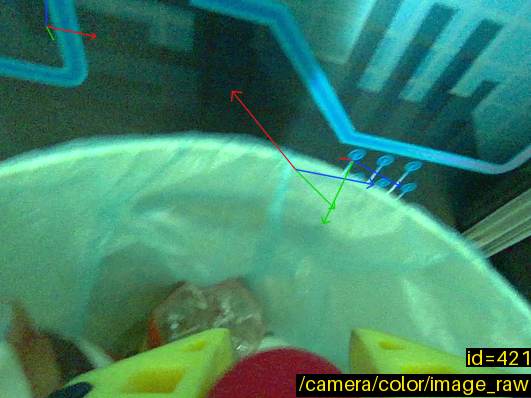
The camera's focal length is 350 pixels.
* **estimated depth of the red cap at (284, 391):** 6.0 cm
